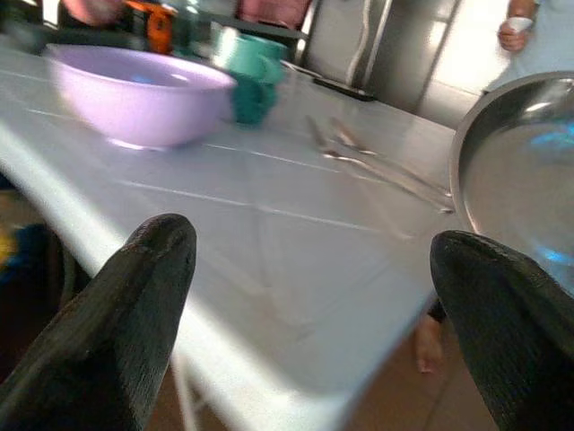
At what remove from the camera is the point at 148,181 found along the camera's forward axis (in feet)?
0.901

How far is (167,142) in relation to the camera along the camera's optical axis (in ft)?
0.986

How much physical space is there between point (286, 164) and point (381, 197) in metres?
0.097

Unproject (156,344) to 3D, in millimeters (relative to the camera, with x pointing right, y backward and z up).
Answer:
(-27, -74, -26)

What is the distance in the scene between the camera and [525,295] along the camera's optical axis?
0.067 meters

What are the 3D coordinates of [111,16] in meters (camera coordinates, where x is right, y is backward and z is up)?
(-0.315, -0.635, 0.349)

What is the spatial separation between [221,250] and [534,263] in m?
0.175

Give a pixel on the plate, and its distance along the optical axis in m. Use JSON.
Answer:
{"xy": [520, 179], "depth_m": 0.230}

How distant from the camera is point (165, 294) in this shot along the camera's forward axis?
77mm

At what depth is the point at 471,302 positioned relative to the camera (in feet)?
0.266

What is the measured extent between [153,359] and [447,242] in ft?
0.248

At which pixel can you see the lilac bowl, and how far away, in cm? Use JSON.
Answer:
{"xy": [140, 93], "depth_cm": 25.7}

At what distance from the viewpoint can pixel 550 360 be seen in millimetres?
59

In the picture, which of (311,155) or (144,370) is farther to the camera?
(311,155)

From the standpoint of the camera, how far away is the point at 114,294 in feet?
0.206

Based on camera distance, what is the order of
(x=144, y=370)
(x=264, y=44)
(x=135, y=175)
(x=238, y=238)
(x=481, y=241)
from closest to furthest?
1. (x=144, y=370)
2. (x=481, y=241)
3. (x=238, y=238)
4. (x=135, y=175)
5. (x=264, y=44)

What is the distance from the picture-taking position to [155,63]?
36.7cm

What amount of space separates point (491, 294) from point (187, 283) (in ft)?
0.238

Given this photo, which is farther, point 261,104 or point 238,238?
point 261,104
